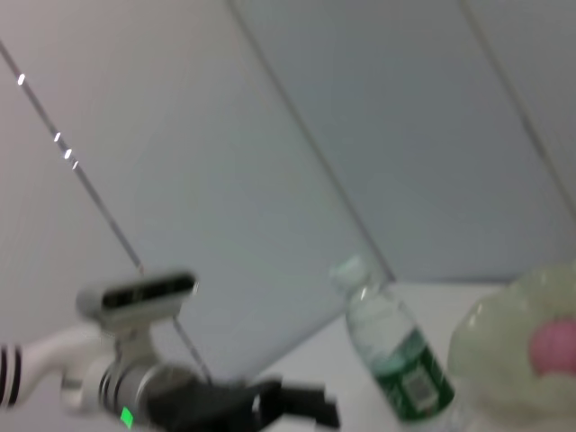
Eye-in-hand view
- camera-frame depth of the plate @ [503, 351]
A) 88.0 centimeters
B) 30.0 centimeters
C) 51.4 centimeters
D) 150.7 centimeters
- C) 51.4 centimeters
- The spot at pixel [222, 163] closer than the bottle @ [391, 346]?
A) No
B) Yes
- A) No
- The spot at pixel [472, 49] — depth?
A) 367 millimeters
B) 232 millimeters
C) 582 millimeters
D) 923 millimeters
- C) 582 millimeters
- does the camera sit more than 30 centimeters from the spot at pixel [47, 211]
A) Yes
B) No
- A) Yes
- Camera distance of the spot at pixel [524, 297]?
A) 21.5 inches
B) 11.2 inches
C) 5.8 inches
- A) 21.5 inches
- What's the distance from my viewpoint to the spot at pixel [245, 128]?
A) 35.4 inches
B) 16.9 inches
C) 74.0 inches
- A) 35.4 inches
